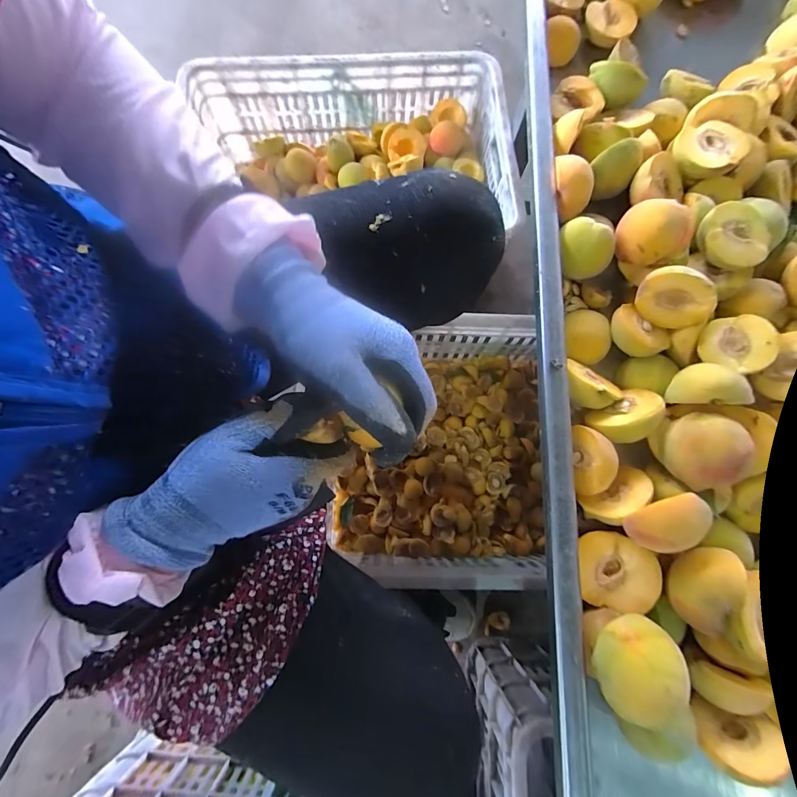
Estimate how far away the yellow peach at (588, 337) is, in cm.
37.7
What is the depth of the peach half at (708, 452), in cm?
31.3
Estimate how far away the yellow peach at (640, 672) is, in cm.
26.7
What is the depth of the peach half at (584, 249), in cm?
37.8
